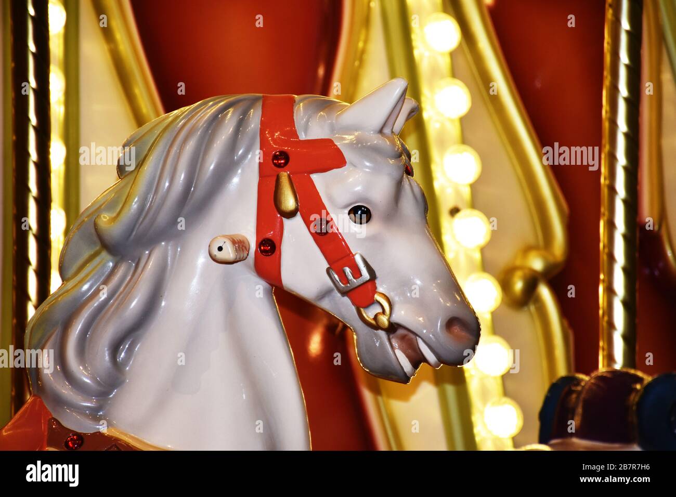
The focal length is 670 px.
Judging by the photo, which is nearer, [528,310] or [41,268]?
[41,268]

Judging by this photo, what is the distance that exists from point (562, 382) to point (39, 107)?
1.42 metres

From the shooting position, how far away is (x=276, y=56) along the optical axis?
185cm

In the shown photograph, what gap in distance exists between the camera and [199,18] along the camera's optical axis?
1833 millimetres

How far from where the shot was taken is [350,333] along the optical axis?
1848 mm

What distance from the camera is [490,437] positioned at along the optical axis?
180 cm

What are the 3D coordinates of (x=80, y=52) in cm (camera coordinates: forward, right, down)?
(176, -67, -51)

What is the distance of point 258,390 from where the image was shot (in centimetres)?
94

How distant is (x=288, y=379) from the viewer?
944mm

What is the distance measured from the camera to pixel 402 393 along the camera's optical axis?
72.7 inches

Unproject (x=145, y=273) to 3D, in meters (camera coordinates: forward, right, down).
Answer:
(0.94, -0.27, 0.03)

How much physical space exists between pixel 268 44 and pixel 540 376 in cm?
119

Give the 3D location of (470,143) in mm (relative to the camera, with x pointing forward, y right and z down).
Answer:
(1947, 383, -305)

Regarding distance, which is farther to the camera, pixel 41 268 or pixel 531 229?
pixel 531 229

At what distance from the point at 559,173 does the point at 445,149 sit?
0.38m

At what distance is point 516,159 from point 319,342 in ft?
2.53

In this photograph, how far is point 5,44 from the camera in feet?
5.69

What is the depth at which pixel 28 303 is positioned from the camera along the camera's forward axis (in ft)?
5.16

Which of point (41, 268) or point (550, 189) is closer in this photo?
point (41, 268)

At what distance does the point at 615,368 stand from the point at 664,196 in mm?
703

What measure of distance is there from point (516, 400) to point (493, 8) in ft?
3.76
